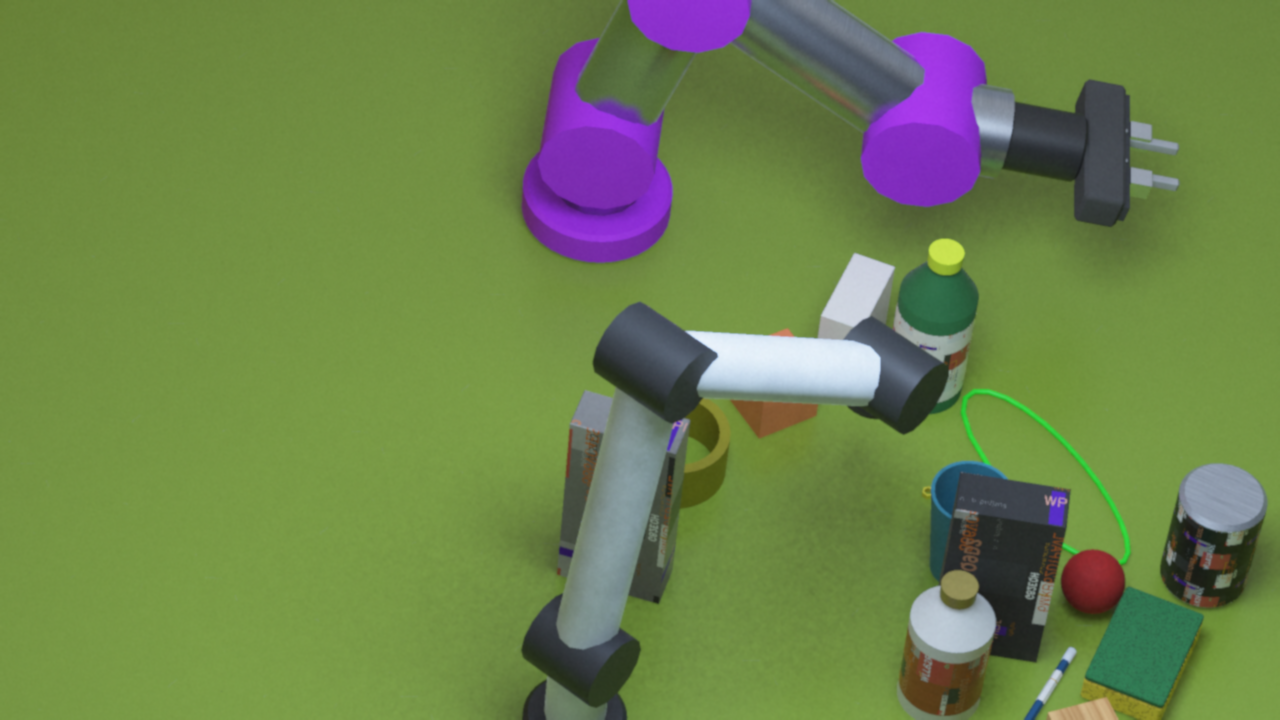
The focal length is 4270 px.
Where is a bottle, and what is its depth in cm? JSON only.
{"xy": [946, 650], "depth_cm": 342.8}
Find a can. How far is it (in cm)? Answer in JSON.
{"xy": [1213, 535], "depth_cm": 352.8}
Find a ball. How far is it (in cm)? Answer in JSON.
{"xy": [1093, 581], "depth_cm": 355.3}
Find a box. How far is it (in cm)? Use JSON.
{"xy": [1009, 554], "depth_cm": 345.4}
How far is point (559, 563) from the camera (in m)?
3.57
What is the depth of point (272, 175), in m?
3.86
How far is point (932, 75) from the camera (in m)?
3.68
